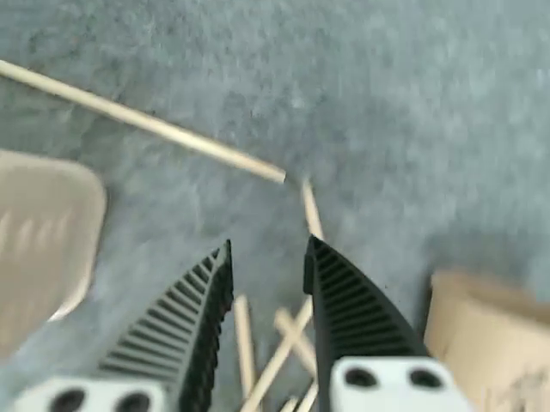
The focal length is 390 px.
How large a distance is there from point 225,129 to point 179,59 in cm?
3.7

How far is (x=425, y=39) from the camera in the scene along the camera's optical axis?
0.623ft

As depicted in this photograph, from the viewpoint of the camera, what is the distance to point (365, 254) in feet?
0.64

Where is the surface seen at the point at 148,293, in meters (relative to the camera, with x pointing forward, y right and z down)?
(0.189, -0.057, 0.044)

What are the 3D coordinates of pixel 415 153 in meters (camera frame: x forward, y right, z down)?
(0.192, 0.073, -0.024)

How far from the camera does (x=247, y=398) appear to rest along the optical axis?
0.20 meters

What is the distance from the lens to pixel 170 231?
18.7 centimetres

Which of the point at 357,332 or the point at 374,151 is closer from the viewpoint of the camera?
the point at 357,332

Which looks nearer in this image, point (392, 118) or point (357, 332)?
point (357, 332)

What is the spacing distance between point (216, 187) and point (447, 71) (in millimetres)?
126

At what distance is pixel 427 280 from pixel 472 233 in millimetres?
33

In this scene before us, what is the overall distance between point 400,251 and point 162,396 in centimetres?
15.2

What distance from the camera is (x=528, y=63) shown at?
19.7cm

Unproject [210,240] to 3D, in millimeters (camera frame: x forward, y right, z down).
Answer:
(190, -27, 19)

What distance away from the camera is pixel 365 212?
7.61 inches

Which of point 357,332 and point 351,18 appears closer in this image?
point 357,332

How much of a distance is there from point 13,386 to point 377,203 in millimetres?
196

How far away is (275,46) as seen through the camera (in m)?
0.18

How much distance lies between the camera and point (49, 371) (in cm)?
19.0

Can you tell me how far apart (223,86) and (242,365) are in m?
0.14

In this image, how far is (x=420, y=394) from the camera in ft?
0.23
